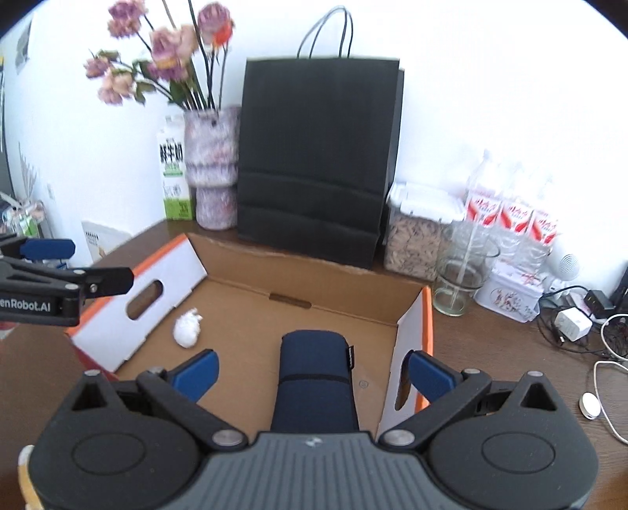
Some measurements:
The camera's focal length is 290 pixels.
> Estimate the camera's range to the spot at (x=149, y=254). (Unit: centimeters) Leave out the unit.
47.8
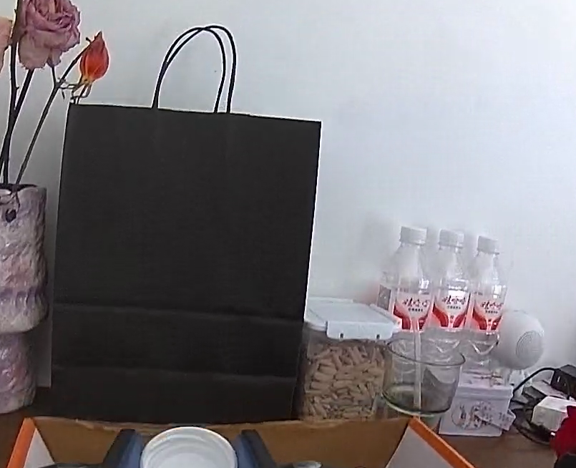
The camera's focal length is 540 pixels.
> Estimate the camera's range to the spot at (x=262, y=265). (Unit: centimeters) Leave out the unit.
53.2
